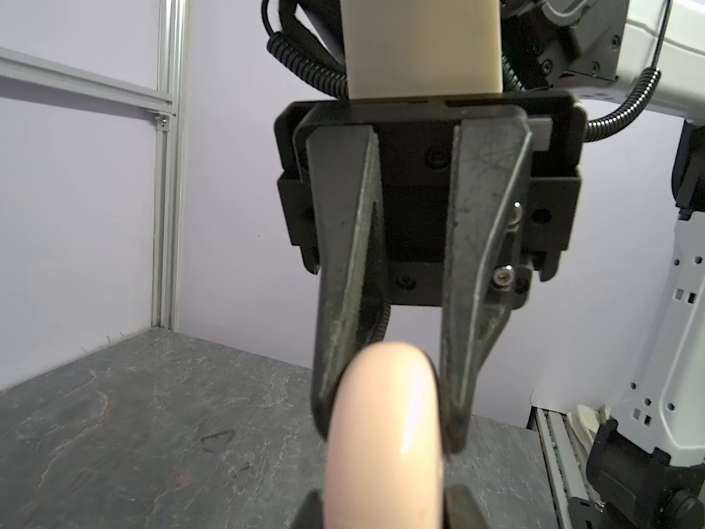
How much more depth does the point at (273, 99) have than the point at (505, 186)? -> 65.8 cm
Depth order question: does the point at (485, 28) come after the point at (419, 275) going away from the camera? Answer yes or no. -> no
Tell me the distance from the viewpoint to the point at (292, 139). -> 14.8 cm
distance camera the point at (120, 334) -> 80.4 cm
Taking depth into account, what's the distance between the point at (120, 334) and the point at (273, 99)? -> 48.6 cm
